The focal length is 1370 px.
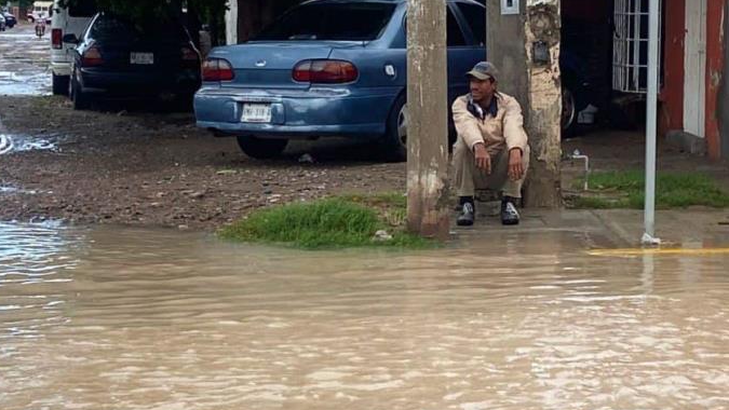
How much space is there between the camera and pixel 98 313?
7.38 metres

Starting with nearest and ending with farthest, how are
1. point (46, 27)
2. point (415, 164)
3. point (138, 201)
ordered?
point (415, 164) → point (138, 201) → point (46, 27)

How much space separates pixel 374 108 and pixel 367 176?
0.77 metres

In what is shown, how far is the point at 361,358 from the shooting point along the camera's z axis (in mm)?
6463

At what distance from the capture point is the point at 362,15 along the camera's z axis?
1273 cm

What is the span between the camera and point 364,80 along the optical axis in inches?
468

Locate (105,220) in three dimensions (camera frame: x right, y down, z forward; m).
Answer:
(-1.87, 0.11, 10.02)

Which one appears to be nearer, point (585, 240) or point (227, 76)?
point (585, 240)

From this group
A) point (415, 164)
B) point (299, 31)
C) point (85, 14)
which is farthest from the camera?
point (85, 14)

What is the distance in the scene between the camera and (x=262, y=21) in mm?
15959

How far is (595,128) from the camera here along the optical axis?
618 inches

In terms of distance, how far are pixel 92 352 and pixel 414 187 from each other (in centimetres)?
300

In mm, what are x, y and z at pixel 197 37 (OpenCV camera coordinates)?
(-2499, -2510, 20601)

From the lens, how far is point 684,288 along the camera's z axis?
25.7 ft

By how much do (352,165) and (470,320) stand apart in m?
5.51

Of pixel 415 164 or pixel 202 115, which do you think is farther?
pixel 202 115

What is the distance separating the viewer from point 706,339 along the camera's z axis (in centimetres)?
674

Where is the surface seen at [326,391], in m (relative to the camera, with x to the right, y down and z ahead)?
(-0.16, 0.80, 5.96)

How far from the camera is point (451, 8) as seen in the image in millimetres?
13317

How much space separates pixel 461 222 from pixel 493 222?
0.27 metres

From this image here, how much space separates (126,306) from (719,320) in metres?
3.16

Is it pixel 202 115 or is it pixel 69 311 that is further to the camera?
pixel 202 115

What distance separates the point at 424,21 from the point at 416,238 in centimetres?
143
